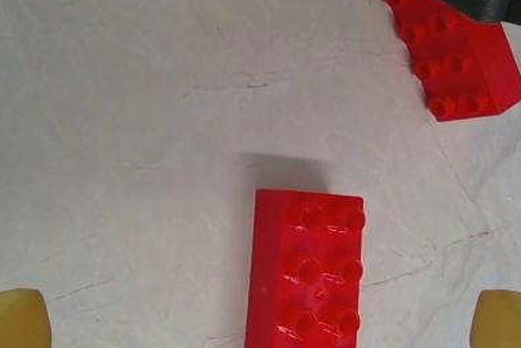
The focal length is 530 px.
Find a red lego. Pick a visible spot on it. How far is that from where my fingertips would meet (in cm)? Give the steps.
Where the fingertips would meet: pixel (261, 320), depth ≈ 9.3 cm
Red lego: pixel (305, 273), depth ≈ 16.6 cm
Ahead = object depth - fingertip depth = 16.6 - 9.3 = 7.3 cm
Right of the fingertips ≈ 1.4 cm
Down from the fingertips ≈ 1.3 cm
Distance = sqrt(ahead^2 + right^2 + down^2) = sqrt(7.3^2 + 1.4^2 + 1.3^2) = 7.5 cm
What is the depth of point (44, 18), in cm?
15.7
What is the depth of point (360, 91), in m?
0.208
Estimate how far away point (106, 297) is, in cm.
15.7
